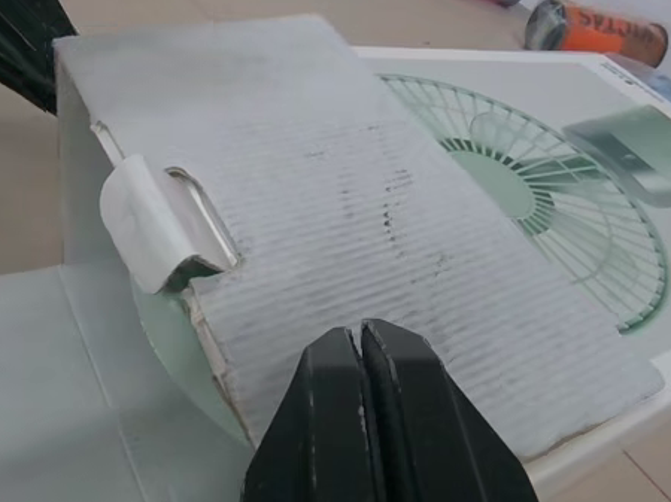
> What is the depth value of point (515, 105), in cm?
21.3
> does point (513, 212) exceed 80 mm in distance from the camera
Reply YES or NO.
YES
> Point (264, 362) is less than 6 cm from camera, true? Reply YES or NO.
NO
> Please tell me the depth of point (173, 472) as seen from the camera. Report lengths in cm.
16.7
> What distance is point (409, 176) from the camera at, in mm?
148
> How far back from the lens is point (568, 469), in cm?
10.5
